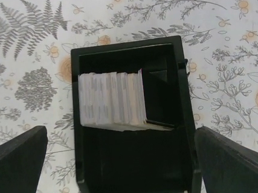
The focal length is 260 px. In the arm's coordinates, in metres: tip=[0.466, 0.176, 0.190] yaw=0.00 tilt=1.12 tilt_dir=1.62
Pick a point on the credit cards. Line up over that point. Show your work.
Credit cards: at (112, 100)
Where the gripper would land: (138, 150)
Offset right in the picture ≈ -0.021 m
Offset up in the picture ≈ 0.046 m
Picture right, in the arm's axes = (cos(yaw), sin(yaw)) = (cos(0.00), sin(0.00)) = (1.000, 0.000)
Picture up, in the arm's axes = (-sin(yaw), cos(yaw)) = (0.000, 1.000)
Move = offset right * picture right + offset up * picture up = -0.021 * (1.000, 0.000) + 0.046 * (0.000, 1.000) = (-0.021, 0.046) m
Target = tip + move = (0.466, 0.176) + (-0.021, 0.046) = (0.445, 0.222) m
Length of the move = sqrt((-0.021)^2 + 0.046^2) = 0.051 m
Lined up before moving (within 0.02 m)? 0.051 >= 0.02, so no
